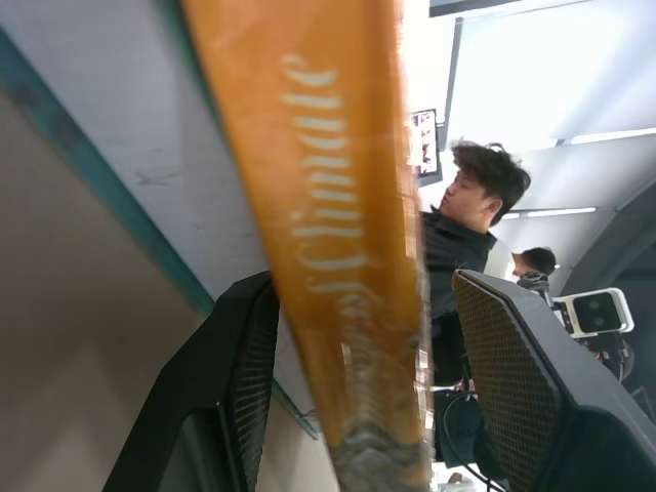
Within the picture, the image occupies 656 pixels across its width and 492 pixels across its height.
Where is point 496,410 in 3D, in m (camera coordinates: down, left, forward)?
(0.031, -0.032, 0.077)

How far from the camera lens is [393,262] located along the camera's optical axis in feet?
0.241

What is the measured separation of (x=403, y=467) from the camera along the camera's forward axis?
0.107 metres

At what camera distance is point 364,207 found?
0.068 m

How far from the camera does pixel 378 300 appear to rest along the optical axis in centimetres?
7.7

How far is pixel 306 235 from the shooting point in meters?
0.070

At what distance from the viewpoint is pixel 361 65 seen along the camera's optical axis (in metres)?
0.060

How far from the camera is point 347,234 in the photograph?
7.0 cm

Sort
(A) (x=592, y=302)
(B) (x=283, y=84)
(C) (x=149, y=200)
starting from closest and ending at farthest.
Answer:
(B) (x=283, y=84)
(C) (x=149, y=200)
(A) (x=592, y=302)

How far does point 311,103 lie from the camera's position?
62mm

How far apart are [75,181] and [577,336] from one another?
480mm

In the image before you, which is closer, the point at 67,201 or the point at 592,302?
the point at 67,201

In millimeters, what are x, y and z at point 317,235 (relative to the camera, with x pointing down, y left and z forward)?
(-2, 2, 70)

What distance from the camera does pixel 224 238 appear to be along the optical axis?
9.5 centimetres

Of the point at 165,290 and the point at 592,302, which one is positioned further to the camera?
the point at 592,302

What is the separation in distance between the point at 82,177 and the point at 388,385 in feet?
0.249

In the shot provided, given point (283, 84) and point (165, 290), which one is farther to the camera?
point (165, 290)

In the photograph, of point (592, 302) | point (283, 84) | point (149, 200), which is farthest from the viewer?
point (592, 302)

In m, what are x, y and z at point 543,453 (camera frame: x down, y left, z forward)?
(0.032, -0.033, 0.062)

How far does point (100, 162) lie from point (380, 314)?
0.062 meters

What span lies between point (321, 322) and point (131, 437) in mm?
37

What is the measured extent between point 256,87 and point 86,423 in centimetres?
6.7

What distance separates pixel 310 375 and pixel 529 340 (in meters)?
0.046
